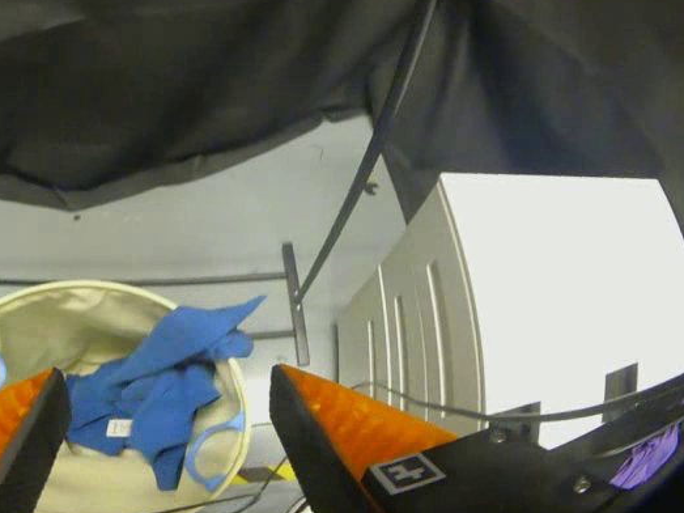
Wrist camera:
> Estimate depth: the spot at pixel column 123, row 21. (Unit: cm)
About 61.6 centimetres
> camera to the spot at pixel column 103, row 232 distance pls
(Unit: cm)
About 97.8 centimetres
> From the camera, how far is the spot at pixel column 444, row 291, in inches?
About 18.9 inches
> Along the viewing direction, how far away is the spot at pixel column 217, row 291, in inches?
About 38.9 inches
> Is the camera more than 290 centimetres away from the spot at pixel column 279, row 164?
No
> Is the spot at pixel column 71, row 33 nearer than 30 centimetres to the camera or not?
No
